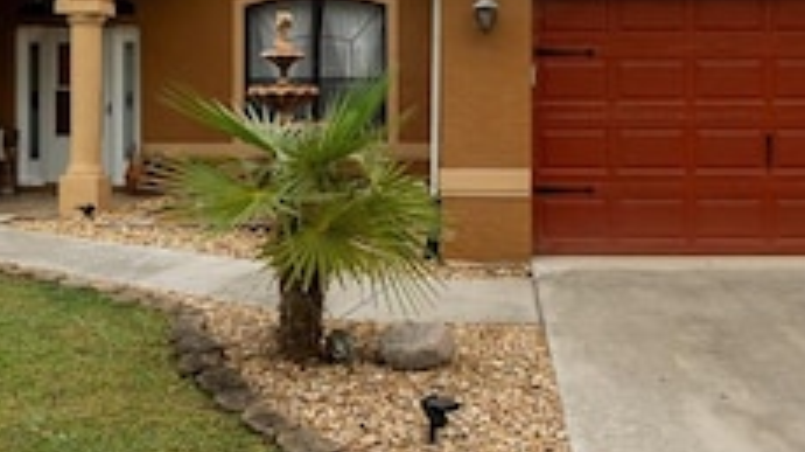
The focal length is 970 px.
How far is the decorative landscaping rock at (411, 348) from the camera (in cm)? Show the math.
Opposite edges: (376, 346), (455, 346)
Real size ≈ 40.8 cm
Apparent size = 455 - 376 = 79 px
Depth = focal length × real size / apparent size = 970 × 40.8 / 79 = 501.0 cm
